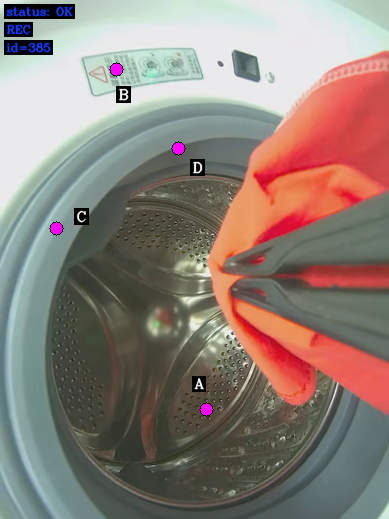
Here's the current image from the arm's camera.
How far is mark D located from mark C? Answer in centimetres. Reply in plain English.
As the crow flies, mark D to mark C is 8.7 centimeters.
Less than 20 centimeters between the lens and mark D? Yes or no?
yes
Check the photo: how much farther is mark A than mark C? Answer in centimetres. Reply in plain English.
The depth of mark A exceeds that of mark C by 33.1 centimeters.
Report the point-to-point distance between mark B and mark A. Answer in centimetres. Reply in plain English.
Mark B and mark A are 48.5 centimeters apart.
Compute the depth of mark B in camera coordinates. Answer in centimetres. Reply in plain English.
Mark B is at a depth of 15.6 centimeters.
